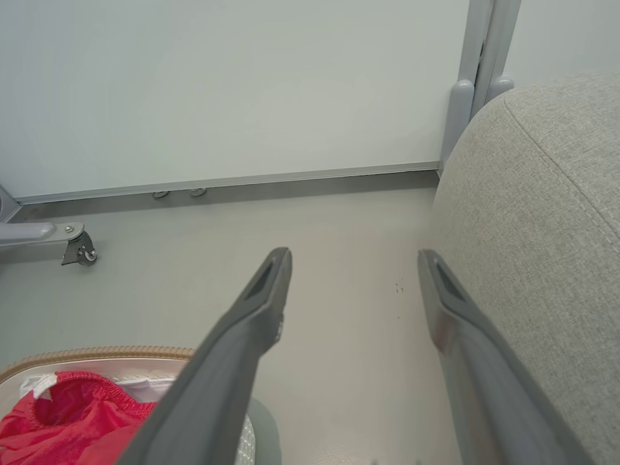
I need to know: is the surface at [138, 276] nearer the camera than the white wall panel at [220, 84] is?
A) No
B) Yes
A)

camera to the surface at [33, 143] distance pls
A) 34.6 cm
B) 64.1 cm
B)

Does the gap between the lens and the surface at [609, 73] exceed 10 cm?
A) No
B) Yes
B)

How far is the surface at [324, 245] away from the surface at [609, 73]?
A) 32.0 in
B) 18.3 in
B)

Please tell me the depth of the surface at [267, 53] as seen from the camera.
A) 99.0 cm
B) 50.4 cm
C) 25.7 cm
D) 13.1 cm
B)

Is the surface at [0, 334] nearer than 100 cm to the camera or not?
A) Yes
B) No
A)

